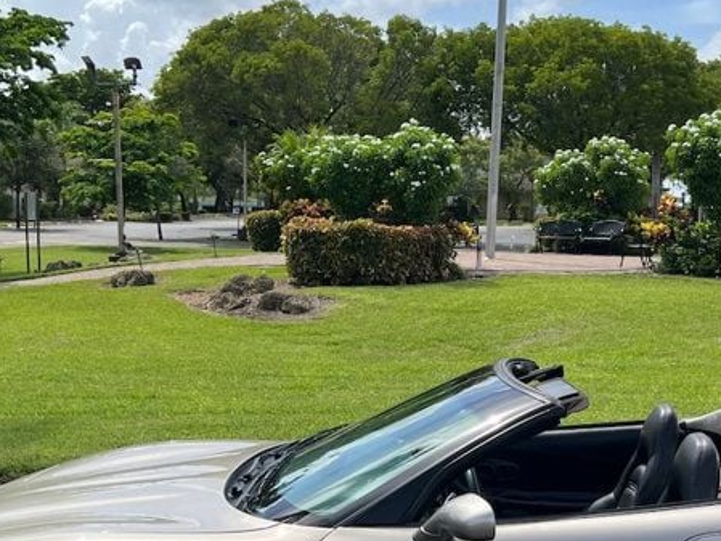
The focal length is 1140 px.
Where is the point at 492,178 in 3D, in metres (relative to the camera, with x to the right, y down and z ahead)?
(2.76, -1.91, 23.60)

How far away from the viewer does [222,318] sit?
1542cm

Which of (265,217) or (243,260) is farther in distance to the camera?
(265,217)

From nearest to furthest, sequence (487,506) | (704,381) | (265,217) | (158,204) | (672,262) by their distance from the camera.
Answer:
(487,506)
(704,381)
(672,262)
(265,217)
(158,204)

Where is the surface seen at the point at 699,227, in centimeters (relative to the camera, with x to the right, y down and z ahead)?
(586, -76, 1920)

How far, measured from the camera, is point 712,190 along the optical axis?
18964 millimetres

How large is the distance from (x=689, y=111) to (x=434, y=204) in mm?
35377

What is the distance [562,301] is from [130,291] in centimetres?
678

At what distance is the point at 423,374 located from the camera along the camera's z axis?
11.4 m

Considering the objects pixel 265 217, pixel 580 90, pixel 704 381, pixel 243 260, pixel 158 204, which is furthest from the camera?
pixel 580 90

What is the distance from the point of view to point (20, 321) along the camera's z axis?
15.7 m

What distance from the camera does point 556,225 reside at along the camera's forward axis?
99.7 feet

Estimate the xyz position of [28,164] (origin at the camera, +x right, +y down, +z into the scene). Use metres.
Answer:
(-18.40, -5.88, 66.13)

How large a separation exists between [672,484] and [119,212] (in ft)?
93.1

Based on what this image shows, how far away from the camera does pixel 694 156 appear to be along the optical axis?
18.8m

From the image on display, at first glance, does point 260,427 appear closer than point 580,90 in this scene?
Yes

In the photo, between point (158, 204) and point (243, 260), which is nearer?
point (243, 260)

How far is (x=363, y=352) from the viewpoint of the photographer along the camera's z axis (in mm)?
12892

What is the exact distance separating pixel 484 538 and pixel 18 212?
55.3m

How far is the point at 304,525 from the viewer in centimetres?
319

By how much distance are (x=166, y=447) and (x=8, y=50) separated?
23.5 meters

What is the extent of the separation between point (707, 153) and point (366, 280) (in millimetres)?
6158

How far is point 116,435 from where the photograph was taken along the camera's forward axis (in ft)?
27.6
